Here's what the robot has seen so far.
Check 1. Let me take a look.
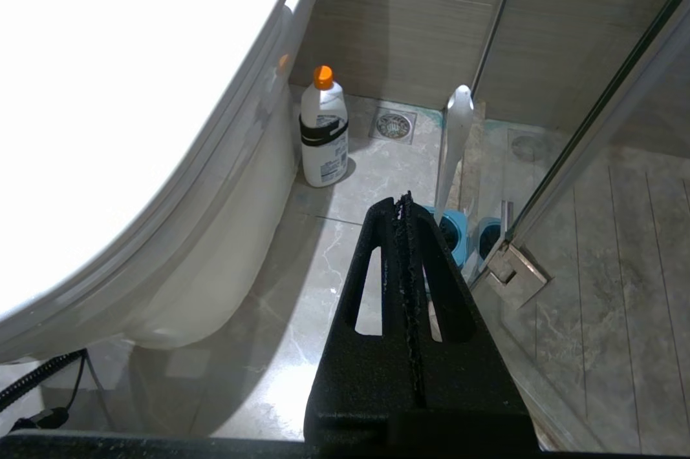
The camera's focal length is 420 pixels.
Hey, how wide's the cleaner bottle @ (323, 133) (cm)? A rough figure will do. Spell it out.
eight centimetres
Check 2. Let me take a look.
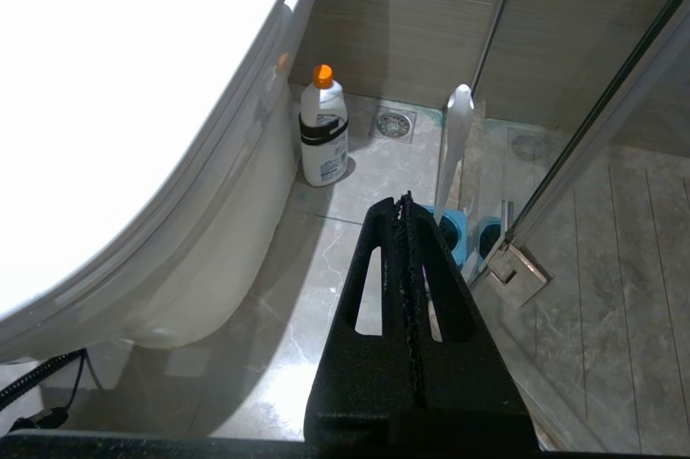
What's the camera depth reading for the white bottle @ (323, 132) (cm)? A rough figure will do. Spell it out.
seventy-one centimetres
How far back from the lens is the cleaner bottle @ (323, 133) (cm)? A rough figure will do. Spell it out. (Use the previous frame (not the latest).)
seventy-one centimetres
